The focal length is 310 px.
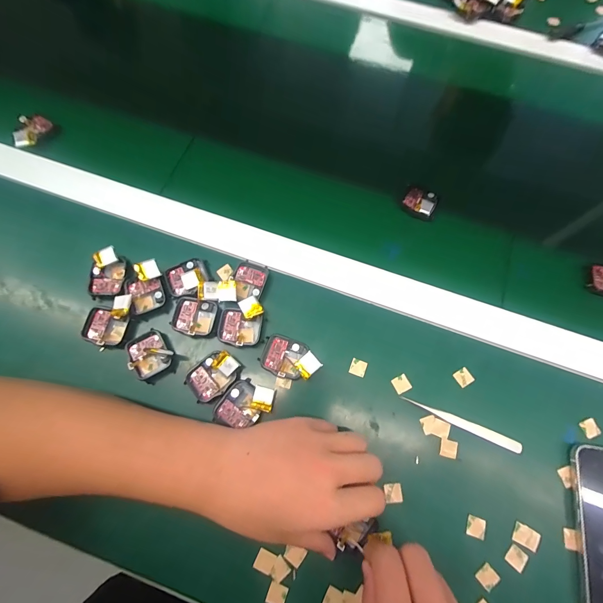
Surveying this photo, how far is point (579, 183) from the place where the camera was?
807 mm

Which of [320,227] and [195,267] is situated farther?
[320,227]

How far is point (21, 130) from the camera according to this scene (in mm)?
380

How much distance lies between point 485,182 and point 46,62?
47.37 inches

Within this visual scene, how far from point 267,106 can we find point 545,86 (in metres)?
0.701

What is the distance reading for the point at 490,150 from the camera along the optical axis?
0.920m

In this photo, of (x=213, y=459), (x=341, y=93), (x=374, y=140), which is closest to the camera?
(x=213, y=459)

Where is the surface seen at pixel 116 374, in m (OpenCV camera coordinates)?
(-0.199, 0.079, 0.338)

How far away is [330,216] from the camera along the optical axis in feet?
2.234

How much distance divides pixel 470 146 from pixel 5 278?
3.668 ft

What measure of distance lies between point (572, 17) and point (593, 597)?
2.481 ft

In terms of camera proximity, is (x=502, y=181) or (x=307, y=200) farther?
(x=502, y=181)

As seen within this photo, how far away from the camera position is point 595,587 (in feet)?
0.850

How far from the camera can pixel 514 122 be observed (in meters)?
0.860

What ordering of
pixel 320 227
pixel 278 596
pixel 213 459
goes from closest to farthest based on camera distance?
pixel 213 459 → pixel 278 596 → pixel 320 227

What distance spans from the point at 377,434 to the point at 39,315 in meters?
0.370

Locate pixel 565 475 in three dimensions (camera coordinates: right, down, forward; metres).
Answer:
(0.243, 0.160, 0.289)

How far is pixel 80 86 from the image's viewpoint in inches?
33.53

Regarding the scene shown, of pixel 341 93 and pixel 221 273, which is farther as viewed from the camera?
pixel 341 93

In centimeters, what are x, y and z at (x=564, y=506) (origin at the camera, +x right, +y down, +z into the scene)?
(23.7, 18.5, 28.4)

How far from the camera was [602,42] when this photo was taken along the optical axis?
0.460 meters

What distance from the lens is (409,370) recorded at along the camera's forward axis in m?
0.352

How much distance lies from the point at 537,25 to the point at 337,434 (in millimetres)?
653
